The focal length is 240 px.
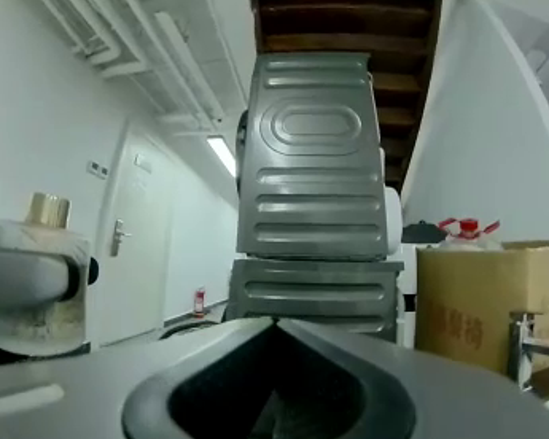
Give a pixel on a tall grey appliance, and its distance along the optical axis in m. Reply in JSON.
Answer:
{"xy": [314, 198], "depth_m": 0.738}

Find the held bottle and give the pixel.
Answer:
(42,325)

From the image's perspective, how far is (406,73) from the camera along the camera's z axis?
148.4 centimetres

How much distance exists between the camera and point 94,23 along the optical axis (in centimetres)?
108.7

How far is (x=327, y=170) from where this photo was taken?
29.53 inches

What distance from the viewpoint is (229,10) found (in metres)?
1.20

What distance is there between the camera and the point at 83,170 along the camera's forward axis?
1555 mm

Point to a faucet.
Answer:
(525, 345)

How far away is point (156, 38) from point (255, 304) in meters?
1.80

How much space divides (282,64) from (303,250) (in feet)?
2.41

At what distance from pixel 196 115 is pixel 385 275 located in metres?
2.39

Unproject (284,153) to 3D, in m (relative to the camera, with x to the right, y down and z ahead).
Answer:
(0.032, -0.220, 0.779)

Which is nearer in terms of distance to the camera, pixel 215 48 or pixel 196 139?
pixel 215 48

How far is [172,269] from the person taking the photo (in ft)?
9.60

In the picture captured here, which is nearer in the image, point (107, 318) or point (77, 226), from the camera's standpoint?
point (77, 226)

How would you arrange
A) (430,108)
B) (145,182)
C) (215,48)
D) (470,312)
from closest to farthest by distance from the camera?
(470,312), (430,108), (215,48), (145,182)

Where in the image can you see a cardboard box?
[513,295]

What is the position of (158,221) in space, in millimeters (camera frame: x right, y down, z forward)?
(-1333, 36, 2603)

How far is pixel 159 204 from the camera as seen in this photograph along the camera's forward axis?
2.62 metres

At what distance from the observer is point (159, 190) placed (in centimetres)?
260.0

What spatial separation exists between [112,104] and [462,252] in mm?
2547
